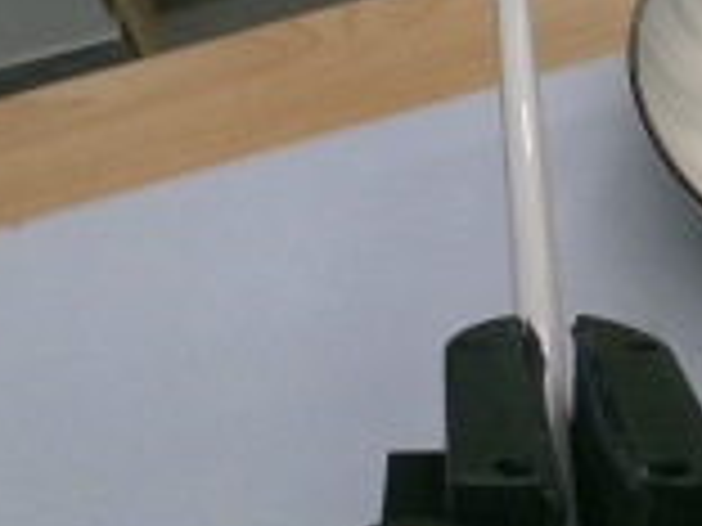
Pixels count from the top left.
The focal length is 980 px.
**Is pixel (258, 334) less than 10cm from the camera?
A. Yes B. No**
B

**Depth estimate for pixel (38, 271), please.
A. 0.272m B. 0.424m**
A

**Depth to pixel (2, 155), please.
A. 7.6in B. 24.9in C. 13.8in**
C

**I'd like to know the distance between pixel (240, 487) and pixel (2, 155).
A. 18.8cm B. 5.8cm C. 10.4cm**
A

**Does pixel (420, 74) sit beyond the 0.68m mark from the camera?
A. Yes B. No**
B

